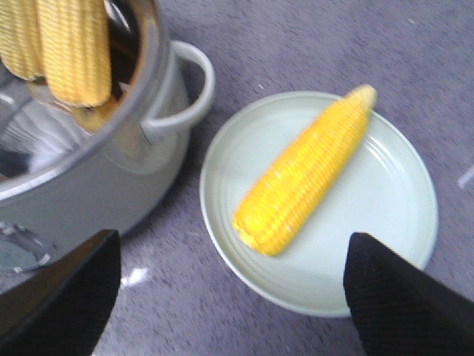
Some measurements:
Q: Is the corn sitting left or right of the cob in the photo? Answer in JSON.
A: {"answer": "right"}
Q: For a robot that picked up the corn, which way would it carry it to reach the light green plate @ (382, 196), left or right in the frame? Answer in JSON.
A: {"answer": "right"}
Q: Hey, in this wrist-cam shot, is the corn down or up from the cob? Answer in JSON.
A: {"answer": "down"}
Q: in the photo, does the cob have to go down or up to get to the light green plate @ (382, 196)? Answer in JSON.
A: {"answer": "down"}
